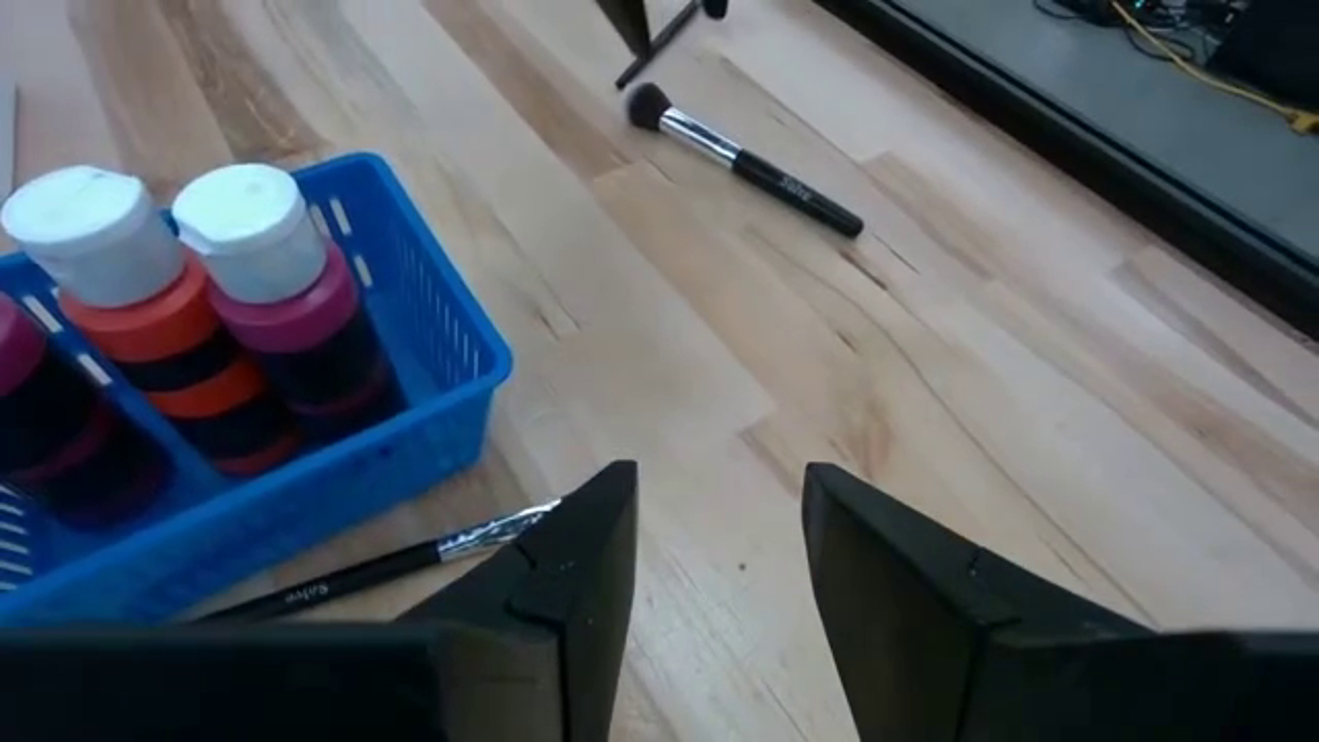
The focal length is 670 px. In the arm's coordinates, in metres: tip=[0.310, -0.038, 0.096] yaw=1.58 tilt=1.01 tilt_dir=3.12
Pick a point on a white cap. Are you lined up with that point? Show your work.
White cap: at (240, 207)
Going straight down, the gripper lands at: (676, 666)
Error right in the image ≈ -0.107 m
Error up in the image ≈ 0.072 m
Image right, in the arm's axes = (cos(yaw), sin(yaw)) = (cos(1.58), sin(1.58)) = (-0.009, 1.000)
Image up, in the arm's axes = (-sin(yaw), cos(yaw)) = (-1.000, -0.009)
Move = error right * image right + error up * image up = -0.107 * (-0.009, 1.000) + 0.072 * (-1.000, -0.009) = (-0.071, -0.108) m
Target = tip + move = (0.310, -0.038) + (-0.071, -0.108) = (0.239, -0.146) m
Length of the move = sqrt((-0.071)^2 + (-0.108)^2) = 0.129 m
Lined up (within 0.02 m)? 0.129 >= 0.02, so no
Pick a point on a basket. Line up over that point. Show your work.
Basket: at (227, 526)
Going straight down, the gripper lands at: (676, 666)
Error right in the image ≈ -0.115 m
Error up in the image ≈ 0.018 m
Image right, in the arm's axes = (cos(yaw), sin(yaw)) = (cos(1.58), sin(1.58)) = (-0.009, 1.000)
Image up, in the arm's axes = (-sin(yaw), cos(yaw)) = (-1.000, -0.009)
Move = error right * image right + error up * image up = -0.115 * (-0.009, 1.000) + 0.018 * (-1.000, -0.009) = (-0.017, -0.115) m
Target = tip + move = (0.310, -0.038) + (-0.017, -0.115) = (0.293, -0.153) m
Length of the move = sqrt((-0.017)^2 + (-0.115)^2) = 0.116 m
Lined up to begin with (within 0.02 m)? 0.116 >= 0.02, so no
